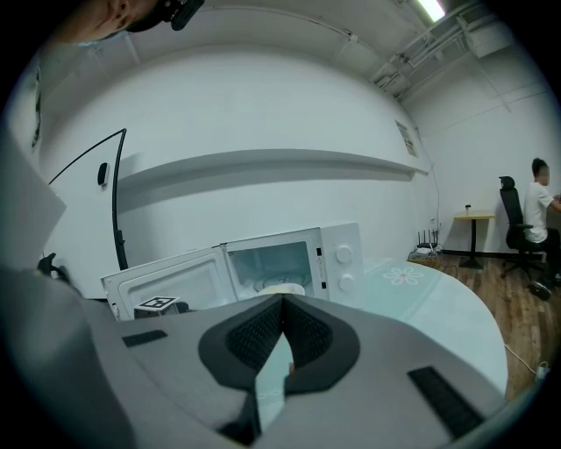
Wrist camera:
1. Is the distance from the camera to the point at x=365, y=254 smaller than the distance from the camera to the point at x=174, y=293?
nope
2. Is the distance from the camera to the point at x=401, y=180 smaller than the distance from the camera to the point at x=167, y=203?
nope
3. Is the distance from the camera to the point at x=166, y=168 smaller than the distance from the camera to the point at x=406, y=216?
yep
4. What is the distance between the camera and the point at x=254, y=130? Use millimeters.
692 mm
5. Next, the distance between the point at x=406, y=216 and the point at x=174, y=293. Use millimeters.
2289 mm
